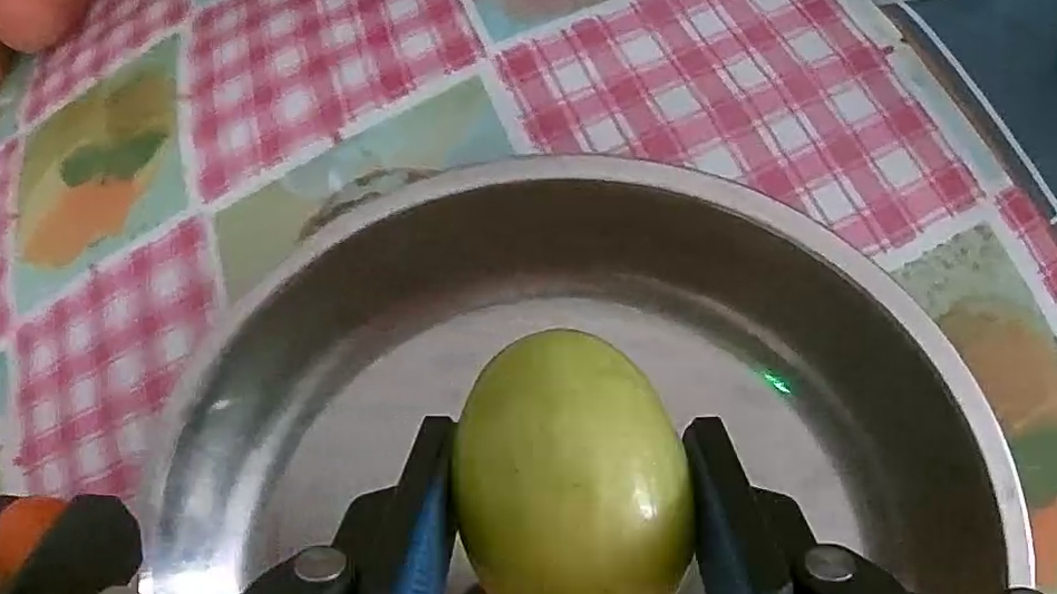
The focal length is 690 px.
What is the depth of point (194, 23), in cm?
28.4
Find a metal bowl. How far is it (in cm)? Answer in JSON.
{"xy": [750, 318], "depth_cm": 17.6}
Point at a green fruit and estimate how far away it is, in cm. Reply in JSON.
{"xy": [571, 488], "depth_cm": 9.4}
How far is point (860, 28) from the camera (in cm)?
21.7
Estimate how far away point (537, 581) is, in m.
0.095
